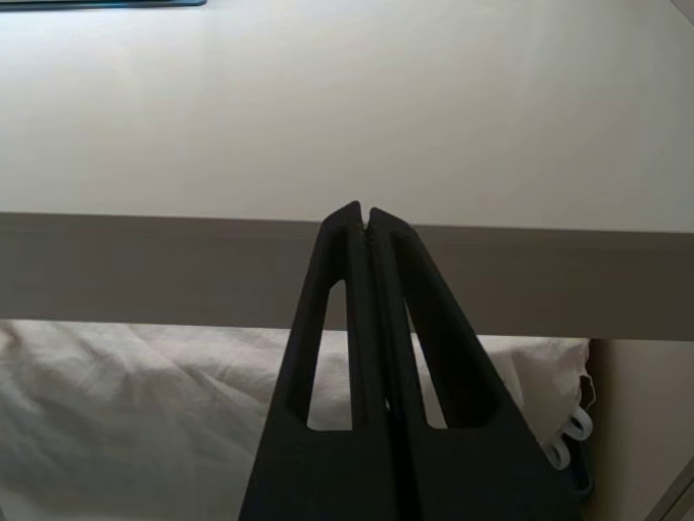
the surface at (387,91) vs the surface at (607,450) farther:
surface at (607,450)
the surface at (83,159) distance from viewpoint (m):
0.411
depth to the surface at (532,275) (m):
0.403
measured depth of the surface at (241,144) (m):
0.429
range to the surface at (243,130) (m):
0.442
